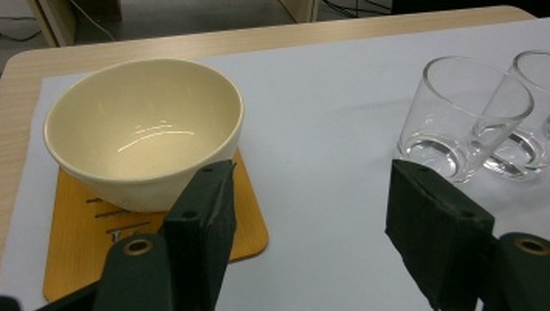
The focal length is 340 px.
[INFO] nearer the camera, pixel column 397, row 294 or pixel column 245, row 197: pixel column 397, row 294
[INFO] deeper object, pixel column 397, row 6 vs the bowl at column 143, row 126: pixel column 397, row 6
[INFO] viewer distance to pixel column 518, row 212 (cm): 26
